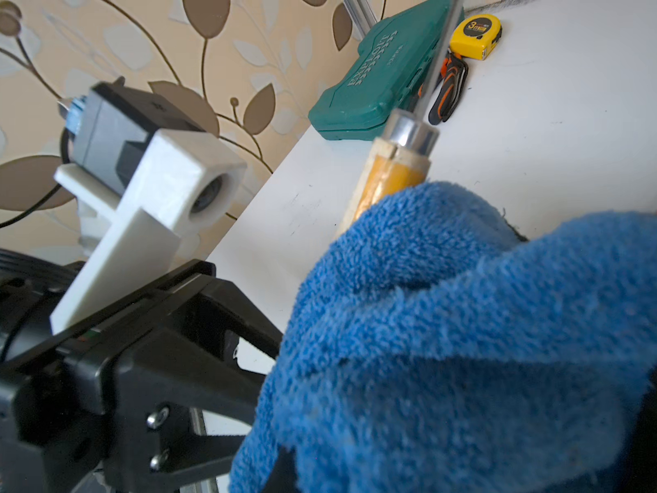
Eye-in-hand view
Estimate the distance that separates point (569, 92) and point (162, 46).
(A) 62.2 cm (B) 298.1 cm (C) 28.4 cm (D) 136.2 cm
Answer:
(A)
Compute the depth of point (162, 46) in camera coordinates.
(A) 405.0 cm (B) 202.1 cm (C) 50.3 cm (D) 100.9 cm
Answer:
(C)
distance point (371, 112) and point (348, 419)
(A) 38.7 cm (B) 20.9 cm
Answer:
(A)
What's the camera depth reading for point (371, 112)?
(A) 22.8 cm (B) 13.7 cm (C) 38.0 cm
Answer:
(C)
As seen in the photo, which lies farther from the camera: point (348, 419) or point (415, 26)?
(A) point (348, 419) (B) point (415, 26)
Answer:
(B)
